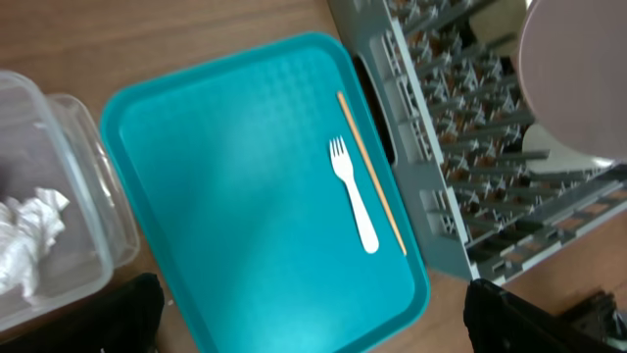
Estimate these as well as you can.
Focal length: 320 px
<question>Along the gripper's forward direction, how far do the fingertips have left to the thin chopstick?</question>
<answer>34.7 cm</answer>
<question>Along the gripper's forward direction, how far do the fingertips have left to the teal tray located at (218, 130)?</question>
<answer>29.2 cm</answer>
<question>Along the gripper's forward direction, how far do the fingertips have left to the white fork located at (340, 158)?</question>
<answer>31.0 cm</answer>
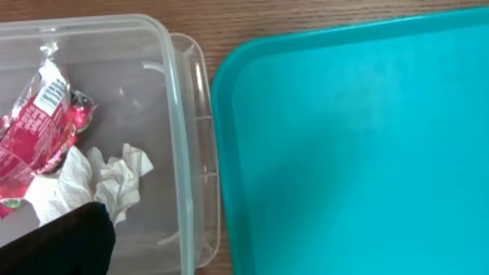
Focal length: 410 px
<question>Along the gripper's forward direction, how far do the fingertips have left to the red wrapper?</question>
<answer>17.7 cm</answer>
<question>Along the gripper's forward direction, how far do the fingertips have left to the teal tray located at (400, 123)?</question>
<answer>22.1 cm</answer>
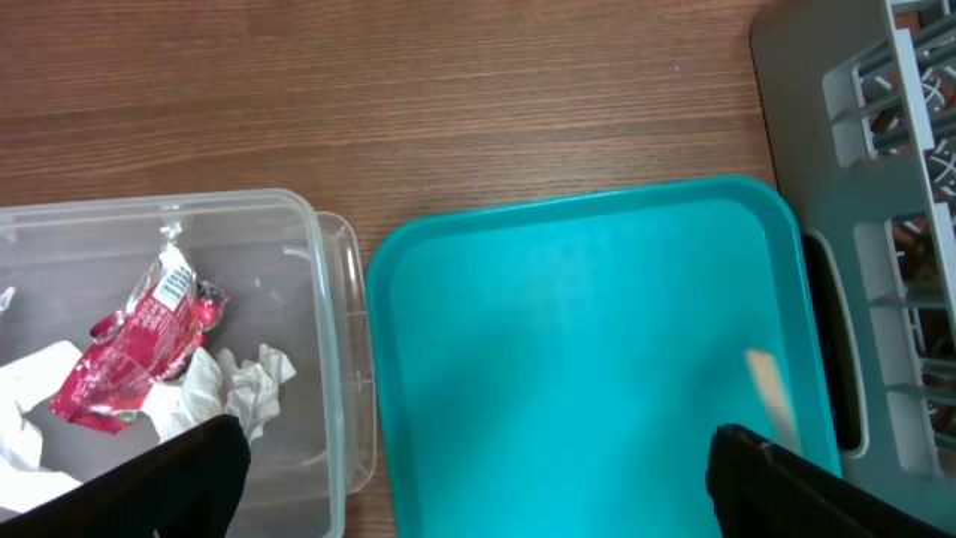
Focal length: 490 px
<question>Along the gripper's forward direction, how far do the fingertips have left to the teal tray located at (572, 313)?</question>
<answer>22.4 cm</answer>
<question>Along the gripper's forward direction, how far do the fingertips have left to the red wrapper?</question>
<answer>17.7 cm</answer>
